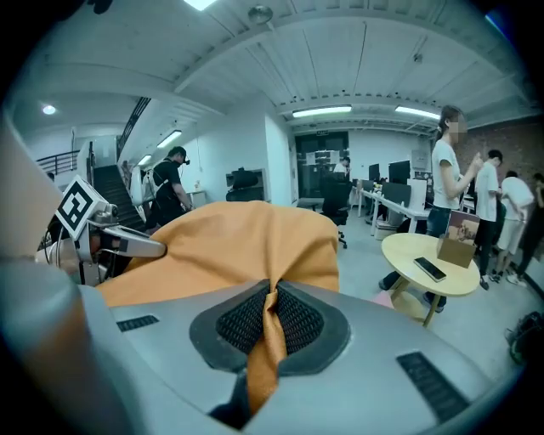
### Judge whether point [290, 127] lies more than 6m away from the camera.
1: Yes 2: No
2

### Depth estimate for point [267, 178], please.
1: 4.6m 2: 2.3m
2

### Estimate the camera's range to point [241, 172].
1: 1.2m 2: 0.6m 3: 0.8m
1

